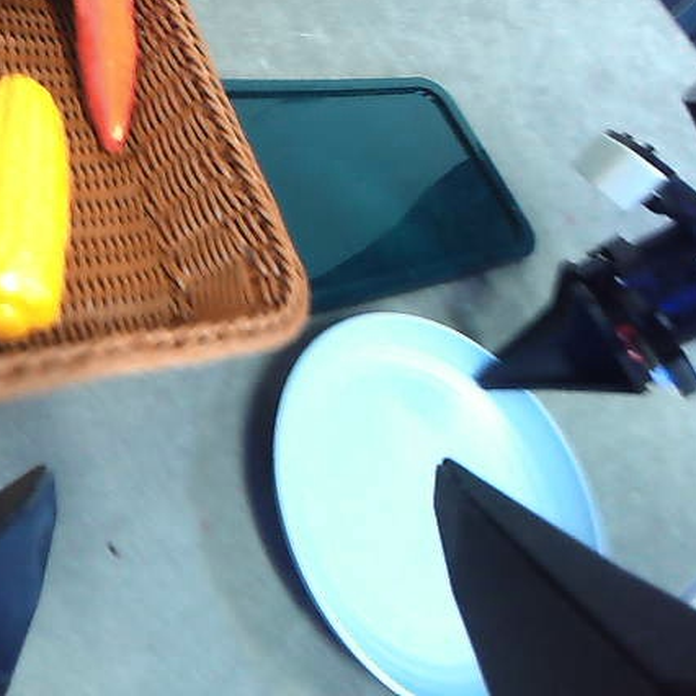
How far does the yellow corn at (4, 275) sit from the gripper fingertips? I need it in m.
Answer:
About 0.192 m.
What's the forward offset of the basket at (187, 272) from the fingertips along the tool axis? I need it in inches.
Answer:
9.8 in in the pointing direction.
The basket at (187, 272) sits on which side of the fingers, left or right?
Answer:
left
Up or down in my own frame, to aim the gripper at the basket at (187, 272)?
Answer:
The gripper should go down.
